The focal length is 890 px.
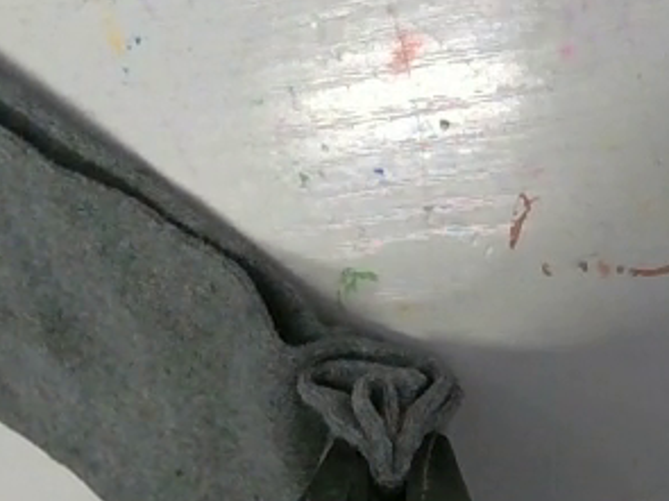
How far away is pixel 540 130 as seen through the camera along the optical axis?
0.375 ft

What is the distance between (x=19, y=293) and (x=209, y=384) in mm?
42

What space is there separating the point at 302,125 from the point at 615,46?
4.7 centimetres

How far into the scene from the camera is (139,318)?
0.539ft

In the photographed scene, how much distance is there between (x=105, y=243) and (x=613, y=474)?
0.09 metres

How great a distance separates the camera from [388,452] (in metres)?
0.13

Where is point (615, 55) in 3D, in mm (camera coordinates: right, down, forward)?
(33, -23, 105)

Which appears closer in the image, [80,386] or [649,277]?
[649,277]

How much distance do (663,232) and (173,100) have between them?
0.07 metres

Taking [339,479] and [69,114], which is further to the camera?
[69,114]

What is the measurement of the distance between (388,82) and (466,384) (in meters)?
0.05

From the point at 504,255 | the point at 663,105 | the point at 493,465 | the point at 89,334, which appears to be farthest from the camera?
the point at 89,334

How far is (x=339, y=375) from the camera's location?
0.484 feet

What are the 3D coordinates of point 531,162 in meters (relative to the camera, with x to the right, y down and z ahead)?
(0.026, -0.012, 0.117)

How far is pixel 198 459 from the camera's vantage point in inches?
7.06

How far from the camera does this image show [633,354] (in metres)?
0.12

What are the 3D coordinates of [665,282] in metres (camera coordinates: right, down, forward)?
(0.044, 0.004, 0.116)

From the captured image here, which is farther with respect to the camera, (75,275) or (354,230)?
(75,275)

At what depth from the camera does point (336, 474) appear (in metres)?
0.12

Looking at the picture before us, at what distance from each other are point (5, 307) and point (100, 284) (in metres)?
0.03

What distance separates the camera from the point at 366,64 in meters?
0.12

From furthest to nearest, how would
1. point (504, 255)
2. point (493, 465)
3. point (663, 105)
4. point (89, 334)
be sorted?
point (89, 334) > point (493, 465) > point (504, 255) > point (663, 105)

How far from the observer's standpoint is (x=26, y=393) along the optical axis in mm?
194
